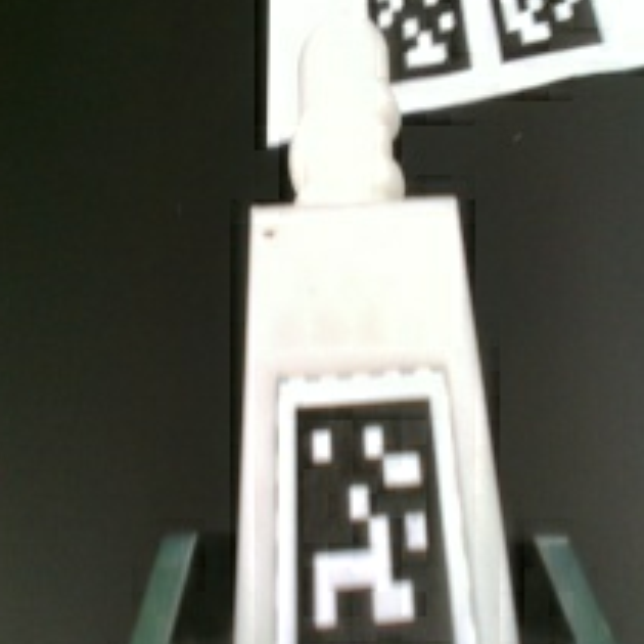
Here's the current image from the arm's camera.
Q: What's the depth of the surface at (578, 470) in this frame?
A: 7 inches
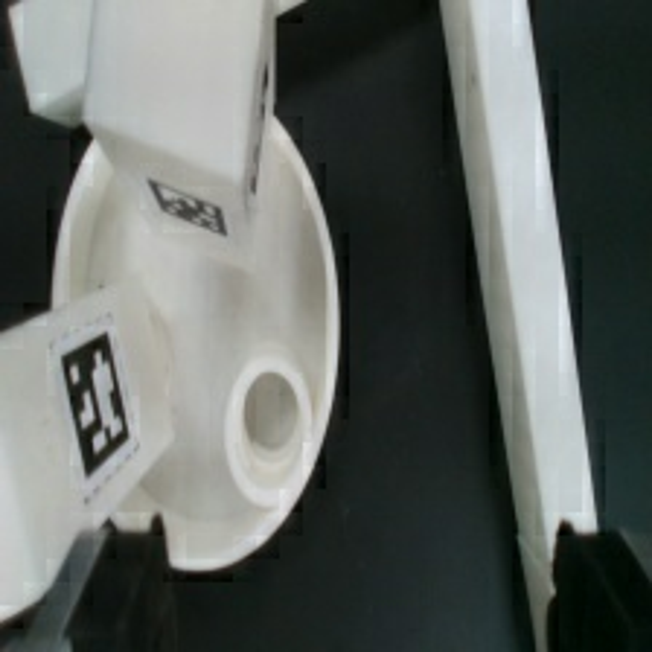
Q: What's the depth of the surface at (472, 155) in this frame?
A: 7 inches
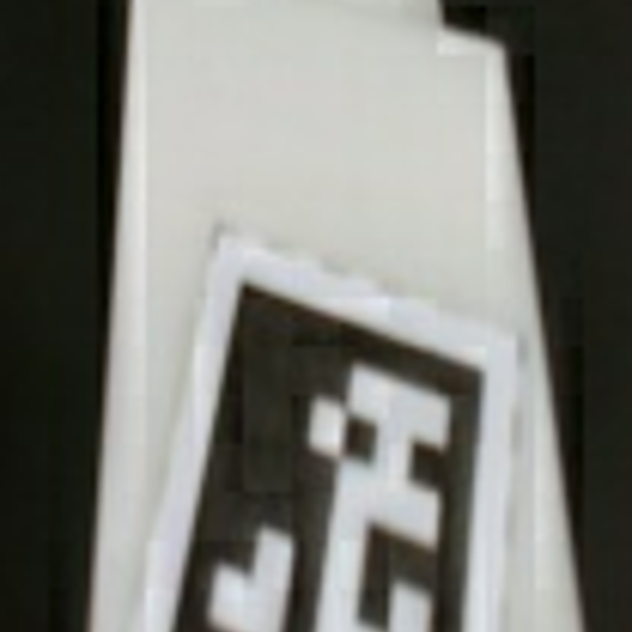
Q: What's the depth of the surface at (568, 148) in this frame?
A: 5 inches
